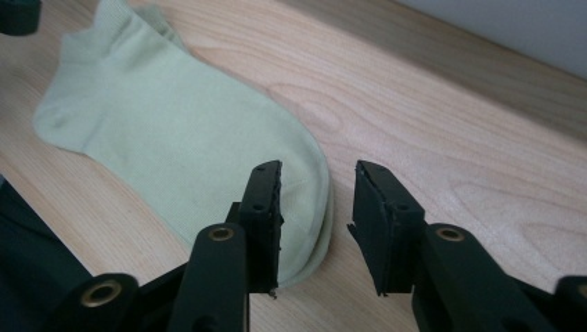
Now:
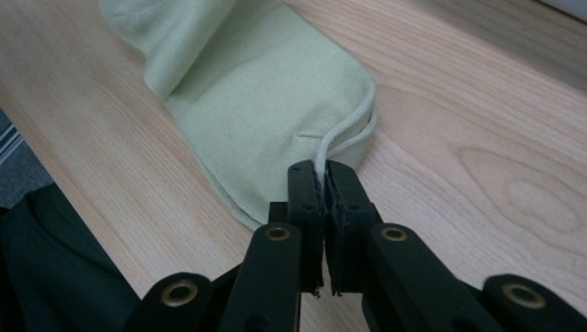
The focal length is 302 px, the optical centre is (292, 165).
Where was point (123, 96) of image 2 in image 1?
[37, 85]
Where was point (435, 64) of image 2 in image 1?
[255, 27]
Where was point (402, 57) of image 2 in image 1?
[233, 25]
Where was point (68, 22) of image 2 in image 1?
out of view
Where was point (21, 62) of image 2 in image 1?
out of view
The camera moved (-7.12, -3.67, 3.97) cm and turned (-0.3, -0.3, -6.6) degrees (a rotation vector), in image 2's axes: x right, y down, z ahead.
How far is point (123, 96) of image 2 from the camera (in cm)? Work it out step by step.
In image 1: (37, 85)
Lens distortion: small
Corrected for the turn = (37, 85) rotated by (0.3, 0.3, 6.6) degrees = (50, 55)
Shift in x = 50 - 123 = -73 px
Pixels from centre = 50 - 292 = -242 px
Depth = (focal length * move right - pixels from centre * move ahead) / shift = (302 * (-7.12) - (-242) * 3.97) / (-73) = (-2150.24 - (-960.74)) / (-73) = -1189.5 / (-73) = 16.3 cm
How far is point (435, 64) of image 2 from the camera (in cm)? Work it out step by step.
In image 1: (255, 27)
Lens distortion: small
Corrected for the turn = (255, 27) rotated by (0.3, 0.3, 6.6) degrees = (273, 22)
Shift in x = 273 - 435 = -162 px
Pixels from centre = 273 - 292 = -19 px
Depth = (focal length * move right - pixels from centre * move ahead) / shift = (302 * (-7.12) - (-19) * 3.97) / (-162) = (-2150.24 - (-75.43)) / (-162) = -2074.81 / (-162) = 12.8 cm
